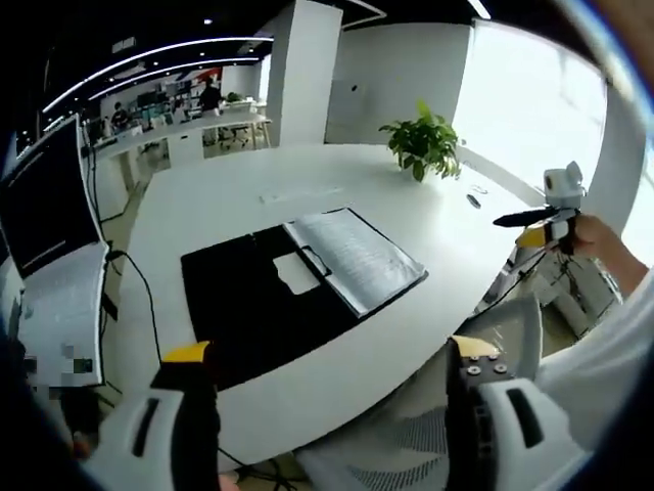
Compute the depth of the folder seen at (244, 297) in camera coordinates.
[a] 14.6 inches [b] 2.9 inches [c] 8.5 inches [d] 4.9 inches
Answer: [a]
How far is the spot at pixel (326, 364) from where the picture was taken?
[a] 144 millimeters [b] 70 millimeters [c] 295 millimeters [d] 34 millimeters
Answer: [c]
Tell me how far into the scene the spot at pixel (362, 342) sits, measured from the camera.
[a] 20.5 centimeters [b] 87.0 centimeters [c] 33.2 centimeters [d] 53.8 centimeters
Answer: [c]
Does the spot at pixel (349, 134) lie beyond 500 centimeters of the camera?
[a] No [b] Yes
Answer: [a]
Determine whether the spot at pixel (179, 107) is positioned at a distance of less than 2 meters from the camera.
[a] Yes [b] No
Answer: [b]
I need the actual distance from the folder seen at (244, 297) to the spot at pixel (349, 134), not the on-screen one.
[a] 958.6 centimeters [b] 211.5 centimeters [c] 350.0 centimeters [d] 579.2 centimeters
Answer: [c]
